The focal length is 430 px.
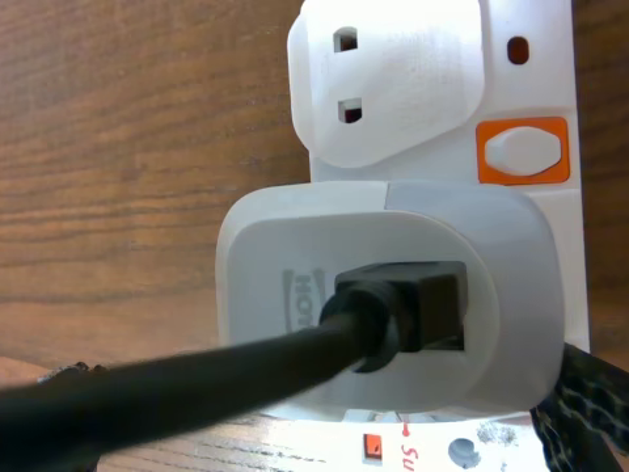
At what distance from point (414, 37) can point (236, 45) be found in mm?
74

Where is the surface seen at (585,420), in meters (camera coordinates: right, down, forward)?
(0.044, 0.030, 0.070)

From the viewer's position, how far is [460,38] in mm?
99

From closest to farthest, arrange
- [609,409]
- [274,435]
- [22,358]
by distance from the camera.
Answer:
[609,409] < [274,435] < [22,358]

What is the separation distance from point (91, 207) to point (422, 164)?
0.138 metres

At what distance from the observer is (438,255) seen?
0.243ft

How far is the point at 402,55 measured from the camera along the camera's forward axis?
0.340 ft

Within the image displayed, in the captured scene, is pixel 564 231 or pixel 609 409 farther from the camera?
pixel 564 231

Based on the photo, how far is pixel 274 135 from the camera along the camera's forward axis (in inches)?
5.80

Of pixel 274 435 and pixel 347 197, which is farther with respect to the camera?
pixel 274 435

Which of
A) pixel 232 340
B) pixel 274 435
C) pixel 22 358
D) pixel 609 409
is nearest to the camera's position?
pixel 609 409

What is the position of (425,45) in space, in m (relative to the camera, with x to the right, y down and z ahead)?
(0.026, -0.045, 0.102)

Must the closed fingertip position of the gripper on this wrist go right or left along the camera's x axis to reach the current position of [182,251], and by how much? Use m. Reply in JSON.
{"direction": "left", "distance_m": 0.046}

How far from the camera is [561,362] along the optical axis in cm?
7.7

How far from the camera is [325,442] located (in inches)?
5.74

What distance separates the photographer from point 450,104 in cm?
10.2

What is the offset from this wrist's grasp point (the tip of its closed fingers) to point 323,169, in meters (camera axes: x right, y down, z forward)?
(0.007, -0.052, 0.018)

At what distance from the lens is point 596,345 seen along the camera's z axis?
121 millimetres

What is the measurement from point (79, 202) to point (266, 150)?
3.49 inches

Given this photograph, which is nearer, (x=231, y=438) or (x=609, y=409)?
(x=609, y=409)

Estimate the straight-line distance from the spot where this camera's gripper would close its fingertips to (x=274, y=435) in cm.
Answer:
6.9

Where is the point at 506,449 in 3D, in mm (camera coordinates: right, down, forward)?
(47, 52, 105)

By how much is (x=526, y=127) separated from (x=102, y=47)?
16.0cm

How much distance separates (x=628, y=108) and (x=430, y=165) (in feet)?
0.194

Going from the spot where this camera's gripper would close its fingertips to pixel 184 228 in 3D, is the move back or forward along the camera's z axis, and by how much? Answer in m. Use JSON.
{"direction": "forward", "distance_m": 0.065}

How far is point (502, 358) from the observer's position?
74mm

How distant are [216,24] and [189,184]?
59 millimetres
